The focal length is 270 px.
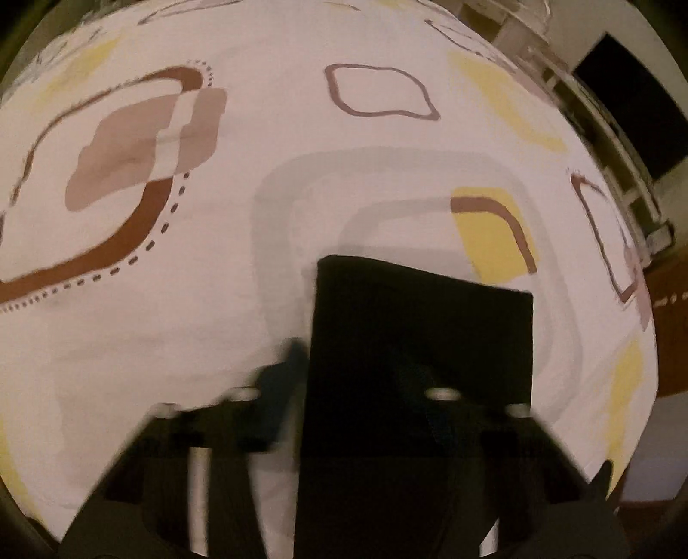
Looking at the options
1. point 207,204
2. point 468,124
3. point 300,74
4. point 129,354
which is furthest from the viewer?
point 468,124

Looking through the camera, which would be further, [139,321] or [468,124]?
[468,124]

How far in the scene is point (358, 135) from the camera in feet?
0.459

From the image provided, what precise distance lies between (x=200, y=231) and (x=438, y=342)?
0.113 meters

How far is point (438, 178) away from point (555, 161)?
0.232 m

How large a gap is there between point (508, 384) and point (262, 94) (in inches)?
8.86

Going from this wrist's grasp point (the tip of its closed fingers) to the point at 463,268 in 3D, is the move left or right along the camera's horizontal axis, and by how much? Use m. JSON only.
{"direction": "right", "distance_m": 0.060}

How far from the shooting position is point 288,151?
0.124 meters

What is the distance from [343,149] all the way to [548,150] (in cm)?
28.4

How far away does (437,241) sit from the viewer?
12.6 centimetres

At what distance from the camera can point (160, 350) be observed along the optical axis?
0.264ft

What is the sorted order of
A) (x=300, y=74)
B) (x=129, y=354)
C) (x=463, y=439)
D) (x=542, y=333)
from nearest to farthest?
1. (x=463, y=439)
2. (x=129, y=354)
3. (x=542, y=333)
4. (x=300, y=74)

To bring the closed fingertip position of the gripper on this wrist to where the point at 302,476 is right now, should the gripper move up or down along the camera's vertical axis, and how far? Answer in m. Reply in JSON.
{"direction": "down", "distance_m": 0.040}

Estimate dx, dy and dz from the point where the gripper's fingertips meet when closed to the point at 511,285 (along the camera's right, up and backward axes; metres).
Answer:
(0.095, 0.032, -0.001)

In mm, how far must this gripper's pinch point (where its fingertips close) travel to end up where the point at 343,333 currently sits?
33

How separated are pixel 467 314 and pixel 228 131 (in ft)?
0.518

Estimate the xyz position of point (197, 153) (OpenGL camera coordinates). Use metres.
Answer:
(-0.076, 0.064, -0.112)

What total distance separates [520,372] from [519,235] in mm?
89

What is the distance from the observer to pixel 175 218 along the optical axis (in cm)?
9.9

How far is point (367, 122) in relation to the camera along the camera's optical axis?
146 mm

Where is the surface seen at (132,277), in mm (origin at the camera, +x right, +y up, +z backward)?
(-89, 0, -86)

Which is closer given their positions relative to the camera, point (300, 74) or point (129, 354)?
point (129, 354)

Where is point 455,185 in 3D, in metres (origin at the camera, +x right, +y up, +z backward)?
(0.068, 0.056, -0.145)

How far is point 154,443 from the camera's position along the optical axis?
47 mm

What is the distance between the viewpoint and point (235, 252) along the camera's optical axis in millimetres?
101

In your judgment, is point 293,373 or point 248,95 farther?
point 248,95

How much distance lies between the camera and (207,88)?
0.130 meters
